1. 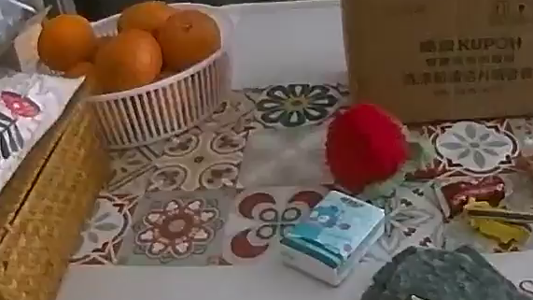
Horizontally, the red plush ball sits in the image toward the right.
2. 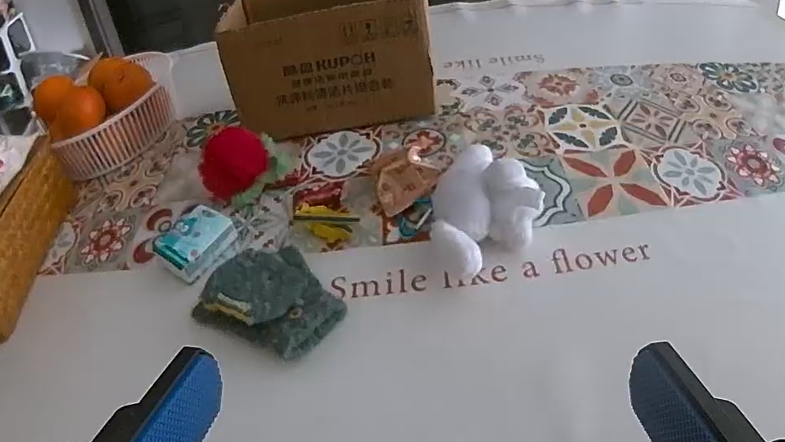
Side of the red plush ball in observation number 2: left.
